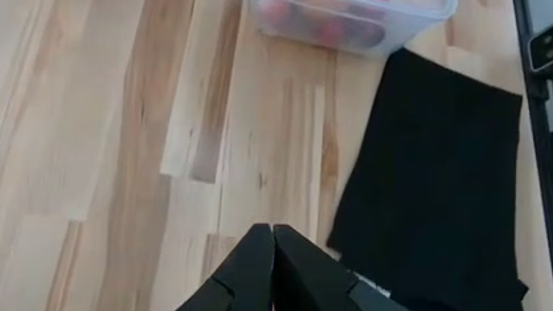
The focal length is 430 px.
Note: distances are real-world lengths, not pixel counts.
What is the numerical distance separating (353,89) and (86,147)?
0.244 m

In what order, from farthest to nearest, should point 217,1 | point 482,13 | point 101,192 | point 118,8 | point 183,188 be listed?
point 482,13
point 217,1
point 118,8
point 183,188
point 101,192

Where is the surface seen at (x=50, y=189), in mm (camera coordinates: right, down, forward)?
(-164, 25, 298)

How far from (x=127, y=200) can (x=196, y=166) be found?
60mm

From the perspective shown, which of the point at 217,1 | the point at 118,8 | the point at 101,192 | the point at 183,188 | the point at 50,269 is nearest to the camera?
the point at 50,269

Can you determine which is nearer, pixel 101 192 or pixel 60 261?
pixel 60 261

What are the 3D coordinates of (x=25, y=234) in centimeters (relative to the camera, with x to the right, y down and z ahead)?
(-17.5, 5.5, 28.1)

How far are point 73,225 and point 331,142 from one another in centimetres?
22.2

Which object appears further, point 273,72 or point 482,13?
point 482,13

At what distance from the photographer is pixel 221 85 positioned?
1.221ft

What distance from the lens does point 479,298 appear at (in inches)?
13.49

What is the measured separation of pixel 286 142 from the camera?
14.62 inches

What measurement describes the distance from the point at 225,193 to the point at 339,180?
0.101 metres

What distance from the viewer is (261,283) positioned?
7.1 cm

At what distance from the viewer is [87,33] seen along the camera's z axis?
1.152ft

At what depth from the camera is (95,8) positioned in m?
0.362

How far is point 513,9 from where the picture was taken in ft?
1.726

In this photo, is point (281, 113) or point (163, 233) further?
point (281, 113)

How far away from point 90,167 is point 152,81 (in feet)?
0.294

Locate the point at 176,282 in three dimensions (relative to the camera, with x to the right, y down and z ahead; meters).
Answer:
(-0.073, 0.092, 0.302)

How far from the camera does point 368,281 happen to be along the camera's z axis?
33.9 centimetres

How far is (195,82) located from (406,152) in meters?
0.199

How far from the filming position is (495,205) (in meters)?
0.396
